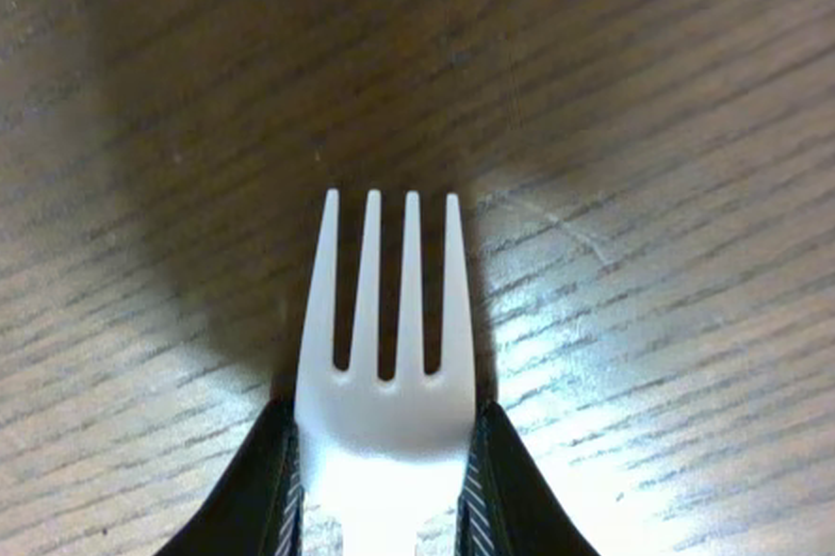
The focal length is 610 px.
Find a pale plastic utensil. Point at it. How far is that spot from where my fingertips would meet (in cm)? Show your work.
Where the fingertips would meet: at (379, 449), depth: about 9.5 cm
Pale plastic utensil: at (383, 428), depth: about 8.5 cm
Ahead = object depth - fingertip depth = 8.5 - 9.5 = -1.0 cm
Right of the fingertips: about 0.1 cm
Down from the fingertips: about -0.7 cm
Straight-line distance = sqrt(ahead^2 + right^2 + down^2) = sqrt((-1.0)^2 + 0.1^2 + (-0.7)^2) = 1.2 cm
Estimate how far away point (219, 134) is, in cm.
7.8
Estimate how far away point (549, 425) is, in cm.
9.5
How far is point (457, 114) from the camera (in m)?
0.076
